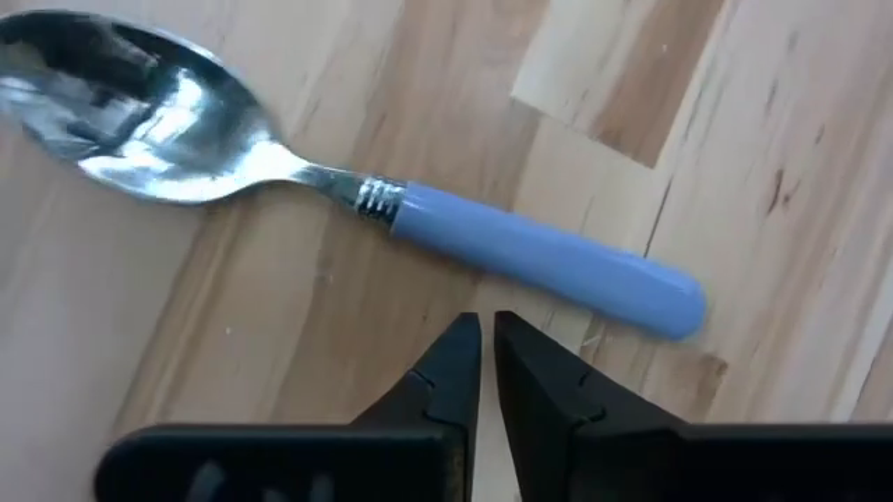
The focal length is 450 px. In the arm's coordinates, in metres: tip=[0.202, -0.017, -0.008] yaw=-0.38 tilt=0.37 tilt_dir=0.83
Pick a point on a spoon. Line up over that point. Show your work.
Spoon: at (126, 98)
Going straight down, the gripper lands at: (486, 329)
Gap right in the picture ≈ -0.078 m
Gap up in the picture ≈ 0.052 m
Picture right, in the arm's axes = (cos(yaw), sin(yaw)) = (cos(-0.38), sin(-0.38)) = (0.929, -0.371)
Picture up, in the arm's axes = (-sin(yaw), cos(yaw)) = (0.371, 0.929)
Move = gap right · picture right + gap up · picture up = -0.078 · (0.929, -0.371) + 0.052 · (0.371, 0.929) = (-0.053, 0.077) m
Goal = tip + move = (0.202, -0.017) + (-0.053, 0.077) = (0.149, 0.060) m
Distance to move = √((-0.053)² + 0.077²) = 0.093 m
Lined up to begin with (within 0.02 m)? 0.093 ≥ 0.02, so no
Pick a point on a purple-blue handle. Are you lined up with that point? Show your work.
Purple-blue handle: at (631, 287)
Going straight down, the gripper lands at: (486, 329)
Gap right in the picture ≈ 0.035 m
Gap up in the picture ≈ 0.011 m
Picture right, in the arm's axes = (cos(yaw), sin(yaw)) = (cos(-0.38), sin(-0.38)) = (0.929, -0.371)
Picture up, in the arm's axes = (-sin(yaw), cos(yaw)) = (0.371, 0.929)
Move = gap right · picture right + gap up · picture up = 0.035 · (0.929, -0.371) + 0.011 · (0.371, 0.929) = (0.037, -0.003) m
Goal = tip + move = (0.202, -0.017) + (0.037, -0.003) = (0.239, -0.020) m
Distance to move = √(0.037² + (-0.003)²) = 0.037 m
Lined up (within 0.02 m)? 0.037 ≥ 0.02, so no
